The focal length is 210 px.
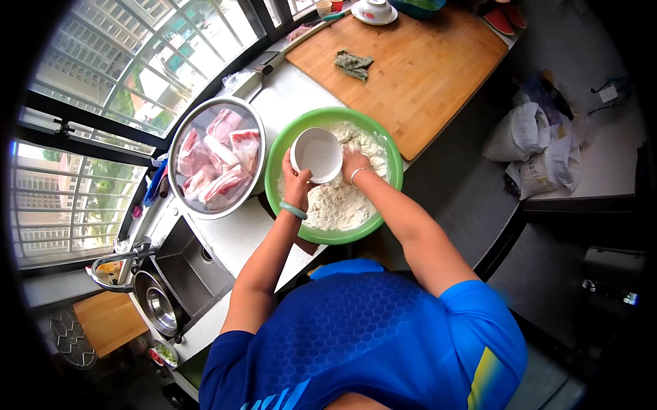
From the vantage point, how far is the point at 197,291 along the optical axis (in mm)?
773

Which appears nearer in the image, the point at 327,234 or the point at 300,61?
the point at 327,234

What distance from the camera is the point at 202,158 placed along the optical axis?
53.5 centimetres

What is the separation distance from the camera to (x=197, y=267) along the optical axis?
803mm

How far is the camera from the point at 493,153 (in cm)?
115.6

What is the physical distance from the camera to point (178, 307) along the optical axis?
66.0cm

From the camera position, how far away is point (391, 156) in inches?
19.74

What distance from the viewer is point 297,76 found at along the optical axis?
0.619 m

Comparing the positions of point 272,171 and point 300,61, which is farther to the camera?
point 300,61

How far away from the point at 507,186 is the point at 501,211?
193 mm

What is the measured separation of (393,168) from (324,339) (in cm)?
42.1

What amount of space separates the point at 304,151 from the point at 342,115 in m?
0.131

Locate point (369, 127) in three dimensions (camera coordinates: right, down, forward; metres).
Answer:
(0.097, -0.175, 0.511)

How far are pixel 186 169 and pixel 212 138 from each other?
0.126 m

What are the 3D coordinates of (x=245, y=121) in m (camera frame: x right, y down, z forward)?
(-0.242, -0.208, 0.529)

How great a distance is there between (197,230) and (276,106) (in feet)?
1.649

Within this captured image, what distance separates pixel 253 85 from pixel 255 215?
436 mm

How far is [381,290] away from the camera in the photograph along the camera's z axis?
23.2cm

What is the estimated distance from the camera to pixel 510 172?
110.0 centimetres

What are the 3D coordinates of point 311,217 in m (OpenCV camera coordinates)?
(-0.053, 0.058, 0.557)

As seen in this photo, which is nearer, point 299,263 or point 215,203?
point 215,203
